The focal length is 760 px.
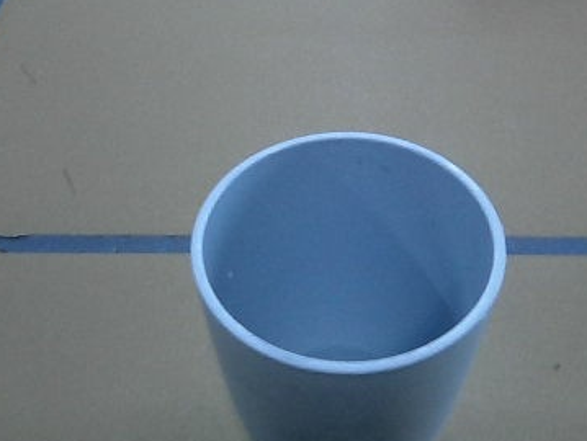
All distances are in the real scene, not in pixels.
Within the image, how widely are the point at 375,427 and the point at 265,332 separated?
76mm

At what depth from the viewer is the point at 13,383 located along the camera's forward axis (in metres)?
0.28

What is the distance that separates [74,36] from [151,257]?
17.9cm

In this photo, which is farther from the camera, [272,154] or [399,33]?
[399,33]

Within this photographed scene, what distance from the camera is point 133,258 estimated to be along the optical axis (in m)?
0.32

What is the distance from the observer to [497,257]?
18.1 cm

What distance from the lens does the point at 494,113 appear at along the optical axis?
38.3 cm

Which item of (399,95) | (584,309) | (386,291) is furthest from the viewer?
(399,95)

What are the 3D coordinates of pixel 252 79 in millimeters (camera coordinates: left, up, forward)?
(22, 76, 408)

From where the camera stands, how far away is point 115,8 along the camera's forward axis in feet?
1.50

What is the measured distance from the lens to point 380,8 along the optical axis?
1.482 feet

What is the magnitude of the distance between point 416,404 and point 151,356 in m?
0.14

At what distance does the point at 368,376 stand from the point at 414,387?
0.02 metres

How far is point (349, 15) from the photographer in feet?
1.47

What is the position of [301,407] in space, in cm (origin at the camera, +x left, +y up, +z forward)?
(-0.2, -4.4, 17.8)

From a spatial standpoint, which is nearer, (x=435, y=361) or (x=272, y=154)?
(x=435, y=361)

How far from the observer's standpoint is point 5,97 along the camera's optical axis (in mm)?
402

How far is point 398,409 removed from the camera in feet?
0.58

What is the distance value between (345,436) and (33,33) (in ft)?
1.12

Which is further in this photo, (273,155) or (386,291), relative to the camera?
(386,291)

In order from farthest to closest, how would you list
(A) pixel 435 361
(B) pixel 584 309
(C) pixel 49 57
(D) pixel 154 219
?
(C) pixel 49 57
(D) pixel 154 219
(B) pixel 584 309
(A) pixel 435 361

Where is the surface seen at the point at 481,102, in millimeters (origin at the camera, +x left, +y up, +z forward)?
(-98, 62, 390)

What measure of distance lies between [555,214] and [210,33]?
0.22m
